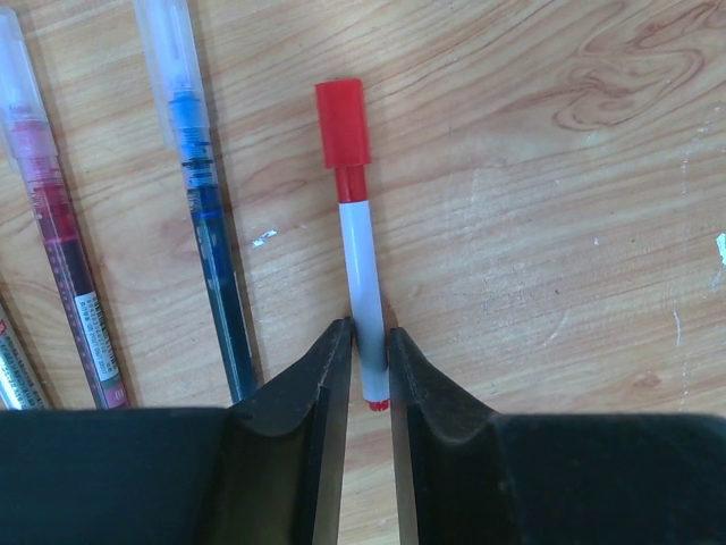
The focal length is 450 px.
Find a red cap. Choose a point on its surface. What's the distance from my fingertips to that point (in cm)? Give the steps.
Where the fingertips would meet: pixel (367, 331), depth ≈ 14.9 cm
Red cap: pixel (342, 102), depth ≈ 12.2 cm
Forward = object depth − fingertip depth = 12.2 − 14.9 = -2.7 cm
Right of the fingertips ≈ -0.7 cm
Down from the fingertips ≈ -6.6 cm
Straight-line distance = √(forward² + right² + down²) = √((-2.7)² + (-0.7)² + (-6.6)²) = 7.2 cm
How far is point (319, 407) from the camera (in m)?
0.08
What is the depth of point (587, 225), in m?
0.14
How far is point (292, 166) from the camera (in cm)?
13.8
